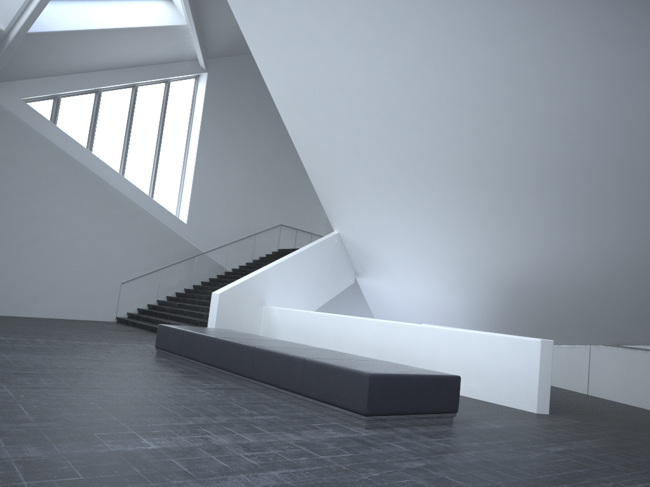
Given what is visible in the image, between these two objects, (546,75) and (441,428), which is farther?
(546,75)

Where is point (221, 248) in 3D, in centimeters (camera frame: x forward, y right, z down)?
(2215, -406, 19)

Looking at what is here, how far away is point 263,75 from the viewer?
14.6m

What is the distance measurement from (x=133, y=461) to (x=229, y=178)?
62.9 feet

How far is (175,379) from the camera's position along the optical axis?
302 inches

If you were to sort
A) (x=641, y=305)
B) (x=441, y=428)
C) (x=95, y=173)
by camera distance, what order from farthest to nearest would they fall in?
(x=95, y=173), (x=641, y=305), (x=441, y=428)

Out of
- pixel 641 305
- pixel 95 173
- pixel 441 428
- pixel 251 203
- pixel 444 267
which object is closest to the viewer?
pixel 441 428

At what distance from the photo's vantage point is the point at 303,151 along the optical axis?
52.7ft

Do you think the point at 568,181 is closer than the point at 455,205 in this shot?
Yes

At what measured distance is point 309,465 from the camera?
13.9 feet

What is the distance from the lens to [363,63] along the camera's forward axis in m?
11.1

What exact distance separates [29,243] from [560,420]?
48.0ft

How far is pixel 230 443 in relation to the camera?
15.1 ft

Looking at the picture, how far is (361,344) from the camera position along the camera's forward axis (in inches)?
454

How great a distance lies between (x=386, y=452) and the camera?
16.1 ft

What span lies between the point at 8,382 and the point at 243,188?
17.3 m

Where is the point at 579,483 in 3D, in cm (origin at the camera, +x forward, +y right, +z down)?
(458, 207, 196)

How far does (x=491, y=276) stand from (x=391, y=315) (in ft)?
24.2

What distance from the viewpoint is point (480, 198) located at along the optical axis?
11362 millimetres

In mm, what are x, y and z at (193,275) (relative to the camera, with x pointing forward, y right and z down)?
(21024, -4919, 1197)

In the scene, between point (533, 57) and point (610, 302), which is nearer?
point (533, 57)

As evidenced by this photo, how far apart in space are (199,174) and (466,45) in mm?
14167

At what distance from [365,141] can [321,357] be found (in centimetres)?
727
